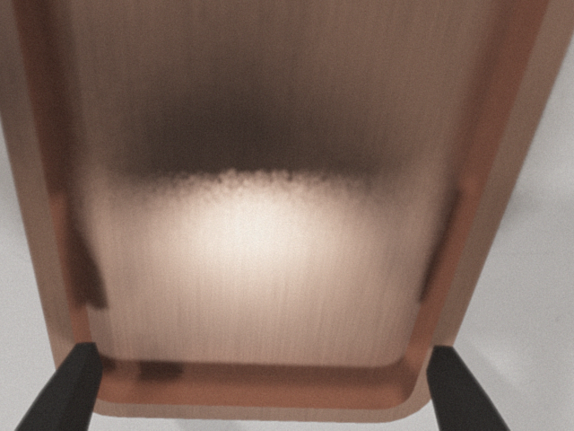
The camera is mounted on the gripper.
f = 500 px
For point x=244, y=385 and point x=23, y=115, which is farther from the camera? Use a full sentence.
Out of point x=244, y=385 and point x=23, y=115, the one further from the camera is point x=244, y=385.
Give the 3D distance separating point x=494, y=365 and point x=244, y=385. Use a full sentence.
Point x=494, y=365 and point x=244, y=385 sit about 0.083 meters from each other.
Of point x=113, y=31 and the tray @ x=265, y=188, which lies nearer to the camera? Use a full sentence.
Weighing point x=113, y=31 against the tray @ x=265, y=188 for camera distance, the nearer is point x=113, y=31.
